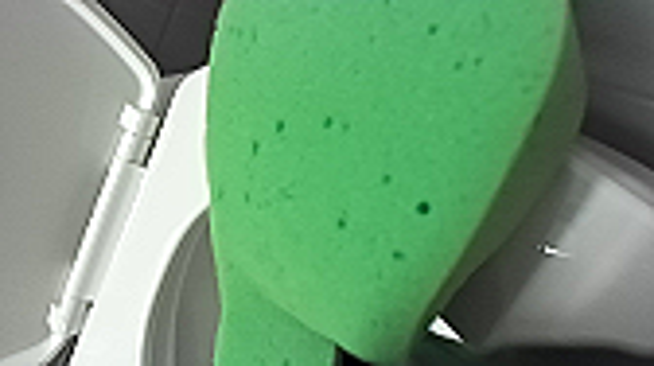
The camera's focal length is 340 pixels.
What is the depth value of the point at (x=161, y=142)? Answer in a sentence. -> The point at (x=161, y=142) is at a depth of 0.278 meters.
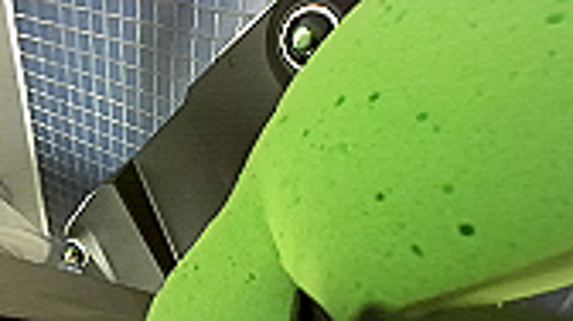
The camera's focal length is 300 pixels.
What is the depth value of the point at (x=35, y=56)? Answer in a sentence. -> The point at (x=35, y=56) is at a depth of 0.849 meters.
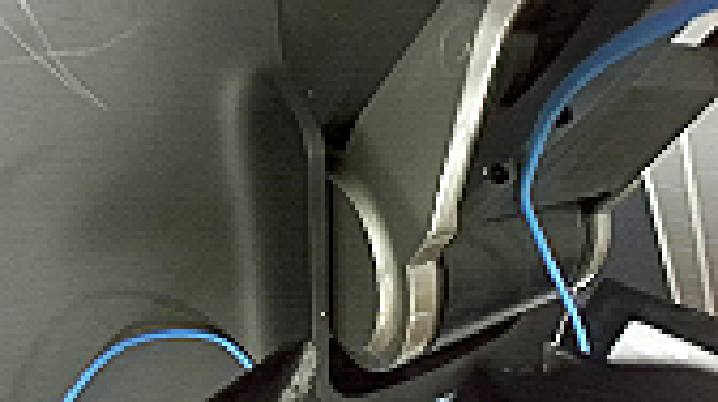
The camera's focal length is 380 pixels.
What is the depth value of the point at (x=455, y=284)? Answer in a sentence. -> The point at (x=455, y=284) is at a depth of 0.188 meters.
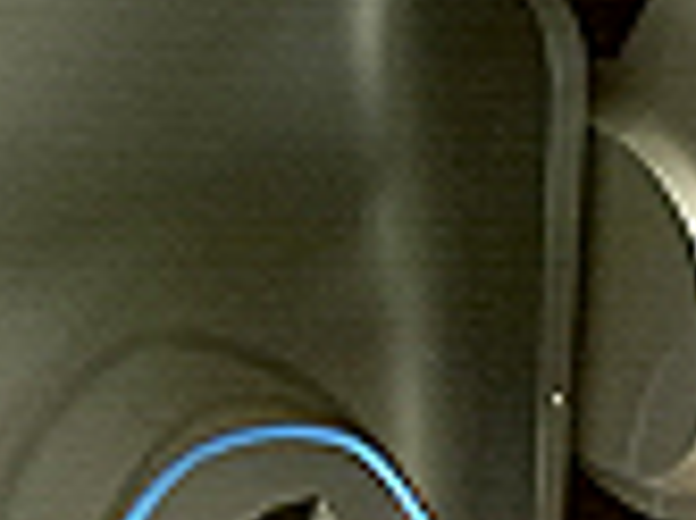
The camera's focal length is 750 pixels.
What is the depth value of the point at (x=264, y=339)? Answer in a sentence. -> The point at (x=264, y=339) is at a depth of 0.210 meters.
